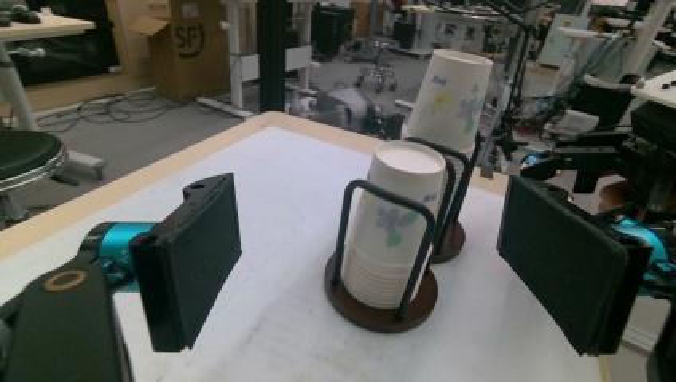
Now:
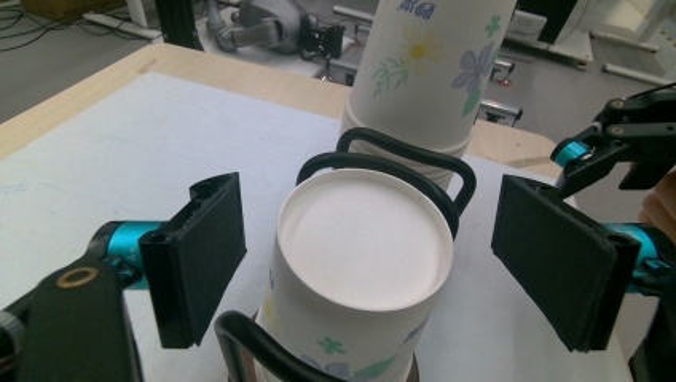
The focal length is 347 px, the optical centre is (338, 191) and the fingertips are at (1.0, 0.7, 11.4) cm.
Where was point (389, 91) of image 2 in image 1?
[426, 119]
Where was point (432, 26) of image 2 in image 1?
[446, 88]
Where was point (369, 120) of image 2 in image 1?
[416, 134]
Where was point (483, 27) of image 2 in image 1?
[470, 89]
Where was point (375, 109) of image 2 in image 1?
[419, 128]
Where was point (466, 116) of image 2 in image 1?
[466, 135]
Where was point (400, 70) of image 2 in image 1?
[432, 109]
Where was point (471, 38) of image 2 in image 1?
[464, 94]
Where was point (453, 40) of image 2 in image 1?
[456, 95]
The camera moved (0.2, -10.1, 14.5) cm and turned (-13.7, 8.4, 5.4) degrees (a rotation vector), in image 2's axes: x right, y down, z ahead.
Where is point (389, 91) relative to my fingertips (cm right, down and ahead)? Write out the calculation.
In image 1: (426, 119)
Lens distortion: small
With the camera's turn undone = (426, 119) rotated by (13.7, -8.4, -5.4) degrees = (367, 23)
Parallax in y = 23 − 91 = -68 px
Pixels from centre = 23 − 191 = -168 px
Depth = (focal length × move down − pixels from centre × move ahead) / parallax = (347 × (-10.1) − (-168) × 14.5) / (-68) = (-3504.7 − (-2436)) / (-68) = -1068.7 / (-68) = 15.7 cm
Right of the camera = (x − centre x) × depth / focal length = (389 − 338) × 15.7 / 347 = 2.3 cm
Down from the camera = (y − centre y) × depth / focal length = (91 − 191) × 15.7 / 347 = -4.5 cm
Offset = (right, down, depth) − fingertips = (2.3, -4.5, 15.7) − (1.0, 0.7, 11.4) = (1.3, -5.2, 4.3) cm
Between the fingers? no
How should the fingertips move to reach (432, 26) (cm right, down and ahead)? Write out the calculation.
In image 1: (446, 88)
Lens distortion: small
With the camera's turn undone = (446, 88) rotated by (13.7, -8.4, -5.4) degrees = (386, -14)
Parallax in x = 386 − 432 = -46 px
Pixels from centre = 386 − 338 = 48 px
Depth = (focal length × move right − pixels from centre × move ahead) / parallax = (347 × 0.2 − 48 × 14.5) / (-46) = (69.4 − 696) / (-46) = -626.6 / (-46) = 13.6 cm
Right of the camera = (x − centre x) × depth / focal length = (432 − 338) × 13.6 / 347 = 3.7 cm
Down from the camera = (y − centre y) × depth / focal length = (26 − 191) × 13.6 / 347 = -6.5 cm
Offset = (right, down, depth) − fingertips = (3.7, -6.5, 13.6) − (1.0, 0.7, 11.4) = (2.7, -7.2, 2.2) cm
Between the fingers? no
